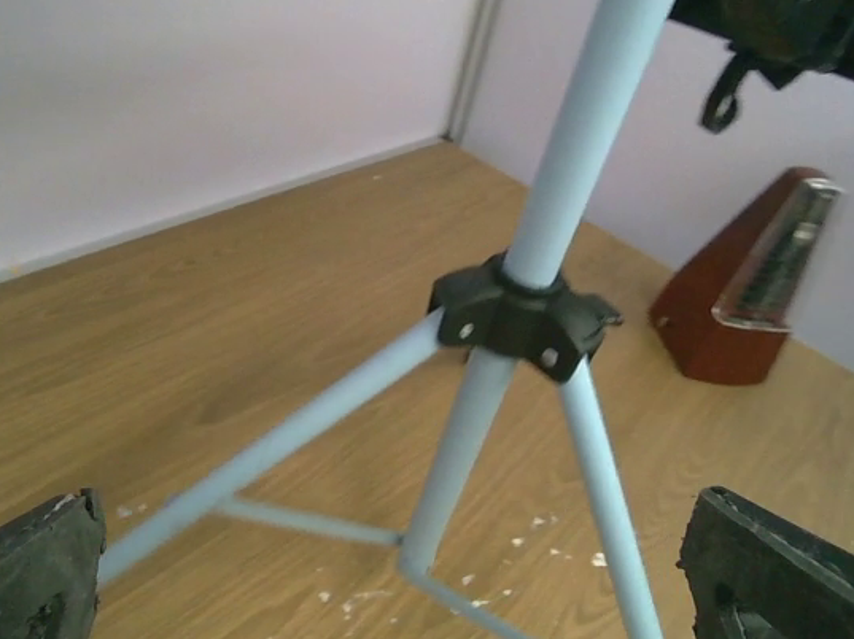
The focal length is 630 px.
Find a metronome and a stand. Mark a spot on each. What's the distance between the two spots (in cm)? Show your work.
Metronome: at (716, 315), depth ≈ 57.0 cm
Stand: at (511, 307), depth ≈ 21.9 cm
Difference in the image plane ≈ 26.1 cm
Depth difference = 57.0 - 21.9 = 35.1 cm
Straight-line distance = √(difference in the image plane² + depth difference²) = √(26.1² + 35.1²) = 43.7 cm
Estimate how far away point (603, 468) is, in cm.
23.7
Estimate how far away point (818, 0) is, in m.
0.17
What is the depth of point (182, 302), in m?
0.55
